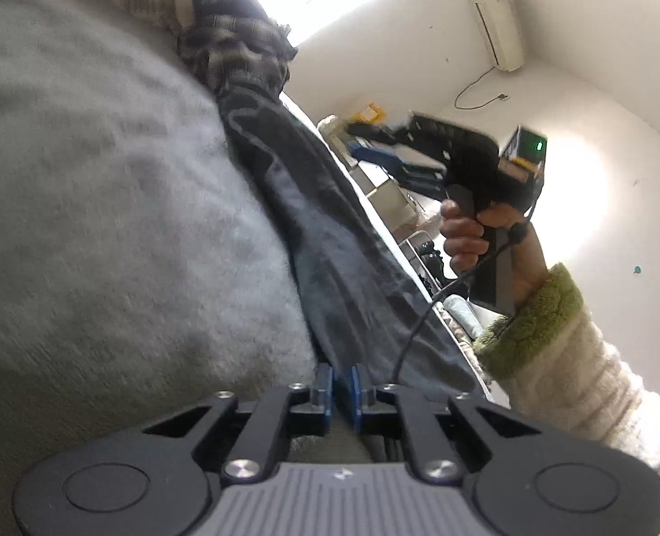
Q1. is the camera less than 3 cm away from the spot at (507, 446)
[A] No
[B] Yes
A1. A

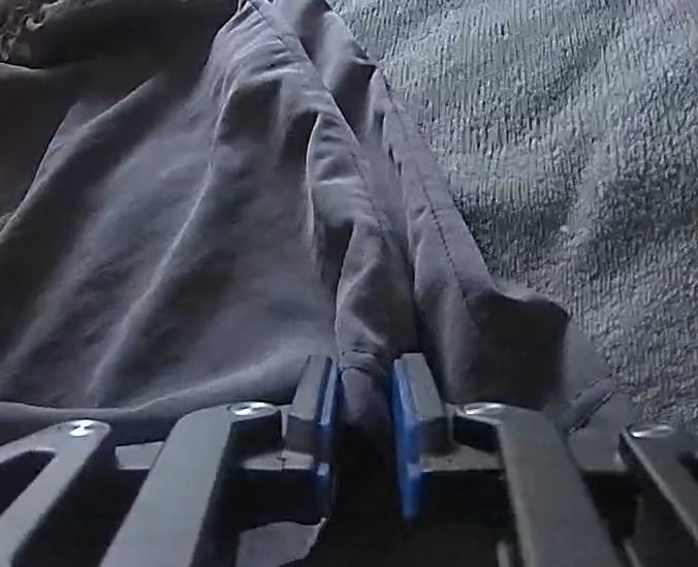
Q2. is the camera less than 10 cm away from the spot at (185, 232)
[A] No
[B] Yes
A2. A

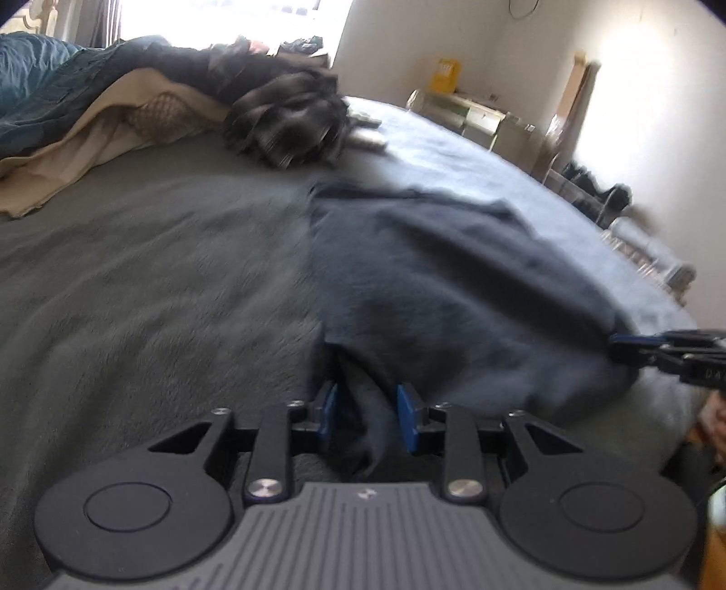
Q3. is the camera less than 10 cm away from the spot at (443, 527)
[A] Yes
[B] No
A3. A

